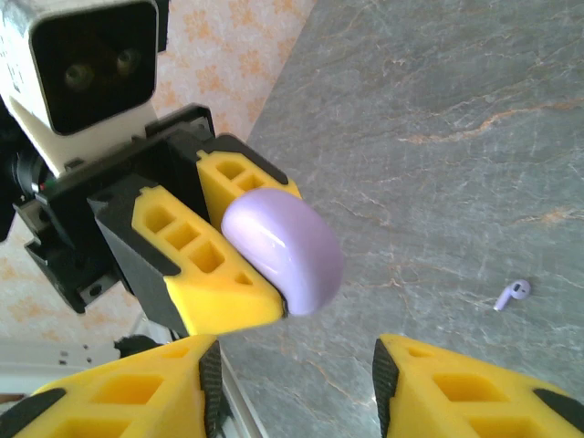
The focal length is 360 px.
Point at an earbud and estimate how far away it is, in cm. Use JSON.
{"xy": [520, 289], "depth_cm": 27.3}
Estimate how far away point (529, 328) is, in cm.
26.9
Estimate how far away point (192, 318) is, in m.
0.121
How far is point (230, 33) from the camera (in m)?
0.694
